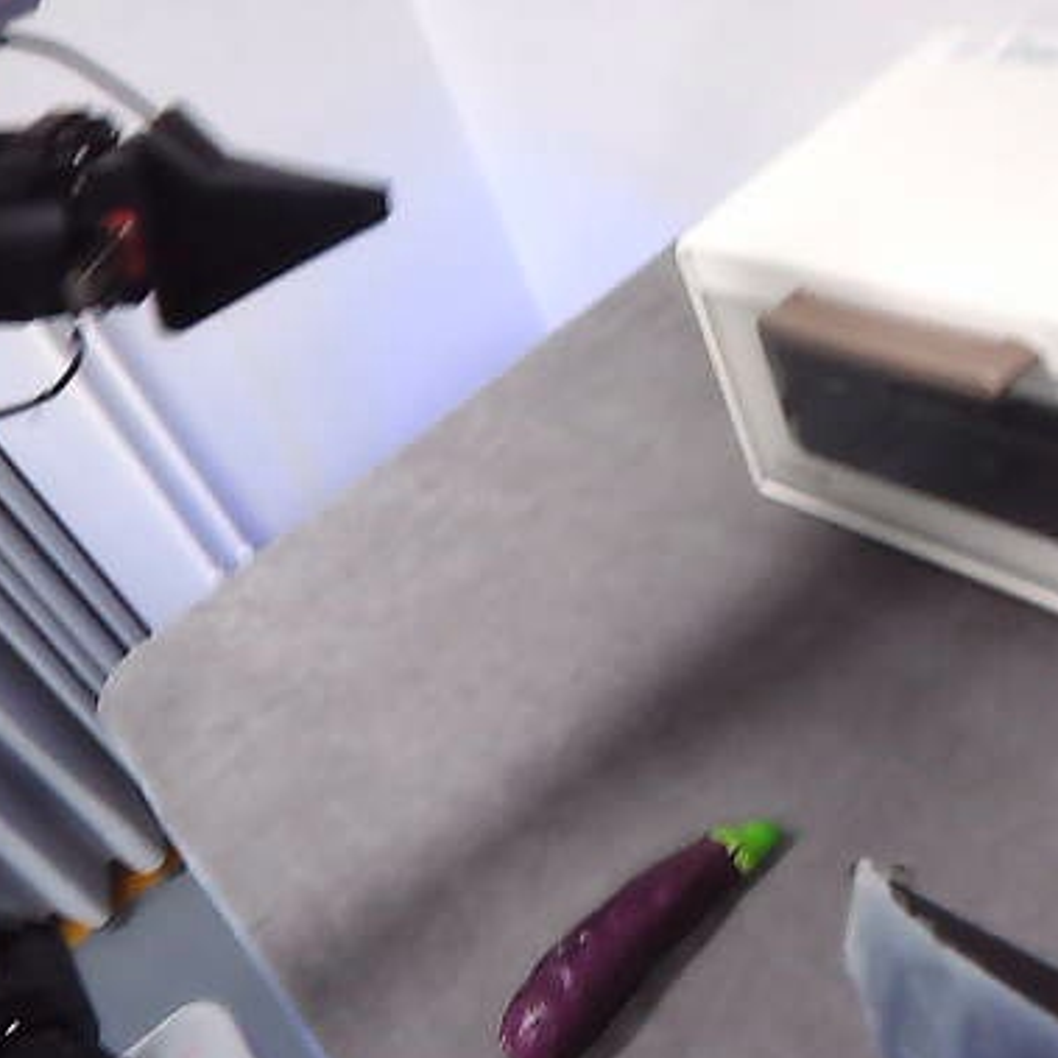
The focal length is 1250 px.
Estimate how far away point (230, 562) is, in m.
1.68
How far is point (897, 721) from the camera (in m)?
0.64
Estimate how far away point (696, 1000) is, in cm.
58.1
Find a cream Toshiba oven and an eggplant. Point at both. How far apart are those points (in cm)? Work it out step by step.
Cream Toshiba oven: at (1028, 417), depth: about 54.1 cm
Eggplant: at (635, 933), depth: about 57.7 cm
Offset across the image: about 28.1 cm
Depth offset = 57.7 - 54.1 = 3.6 cm
Distance = sqrt(offset across the image^2 + depth offset^2) = sqrt(28.1^2 + 3.6^2) = 28.3 cm
